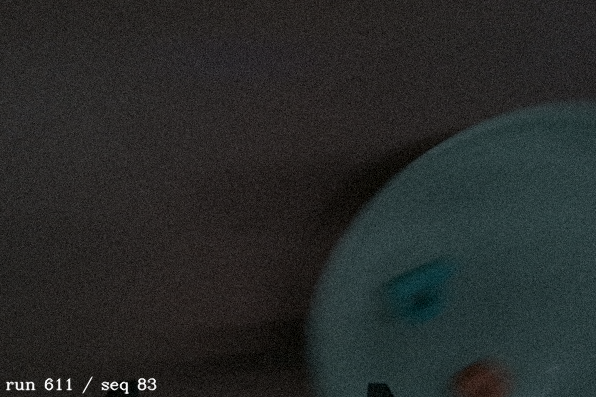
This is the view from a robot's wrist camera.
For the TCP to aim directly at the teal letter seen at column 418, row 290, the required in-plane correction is 75 millimeters right and 36 millimeters up.
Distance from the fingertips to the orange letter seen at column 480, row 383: 120 millimeters.
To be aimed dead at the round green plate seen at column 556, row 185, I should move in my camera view up.
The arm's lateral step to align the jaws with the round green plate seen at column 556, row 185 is 138 millimeters right.
